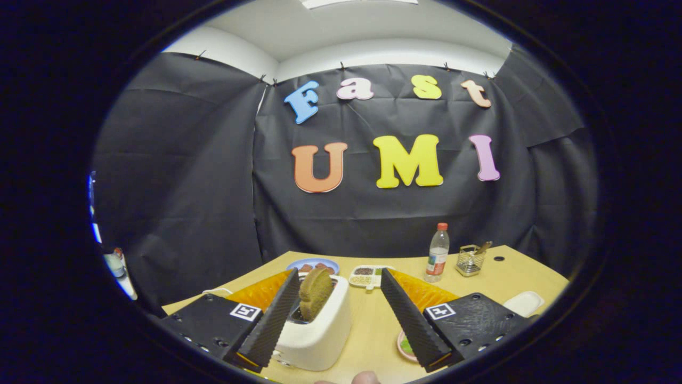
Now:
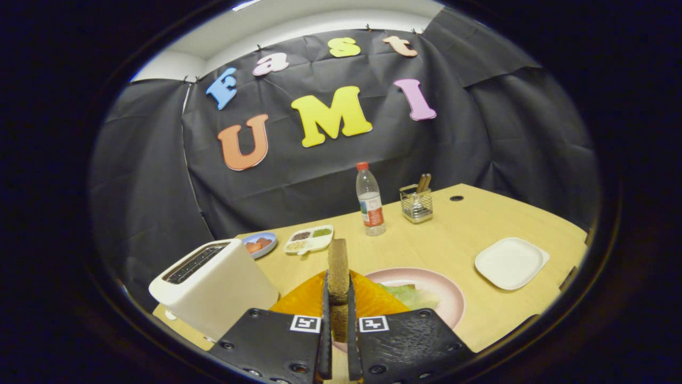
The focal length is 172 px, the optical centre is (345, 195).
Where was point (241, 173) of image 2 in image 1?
[309, 195]
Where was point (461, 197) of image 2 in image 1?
[503, 258]
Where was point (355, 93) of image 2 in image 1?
[434, 143]
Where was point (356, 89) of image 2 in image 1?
[435, 139]
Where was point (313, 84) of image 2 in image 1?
[396, 123]
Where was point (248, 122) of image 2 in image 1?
[326, 147]
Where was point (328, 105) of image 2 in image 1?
[408, 151]
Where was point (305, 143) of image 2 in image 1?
[379, 183]
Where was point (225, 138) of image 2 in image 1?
[300, 156]
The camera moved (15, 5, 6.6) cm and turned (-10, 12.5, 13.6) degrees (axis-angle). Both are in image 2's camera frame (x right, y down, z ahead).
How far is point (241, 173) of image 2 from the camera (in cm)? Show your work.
Same point in image 1: (309, 195)
Lens distortion: too large to triangulate
Depth ≈ 77.3 cm
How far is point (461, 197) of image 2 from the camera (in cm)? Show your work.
Same point in image 1: (503, 258)
Lens distortion: too large to triangulate
Depth ≈ 58.5 cm
